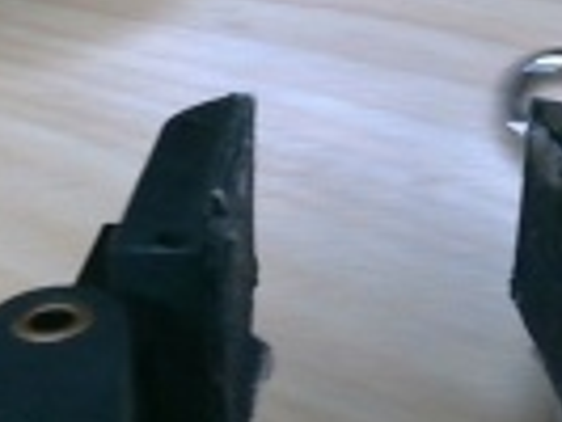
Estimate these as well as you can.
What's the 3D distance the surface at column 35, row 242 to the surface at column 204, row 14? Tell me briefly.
Approximately 52 millimeters.

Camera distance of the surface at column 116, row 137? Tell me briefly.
163 millimeters from the camera.

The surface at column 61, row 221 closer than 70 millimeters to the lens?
No.

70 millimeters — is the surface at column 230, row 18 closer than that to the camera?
No.

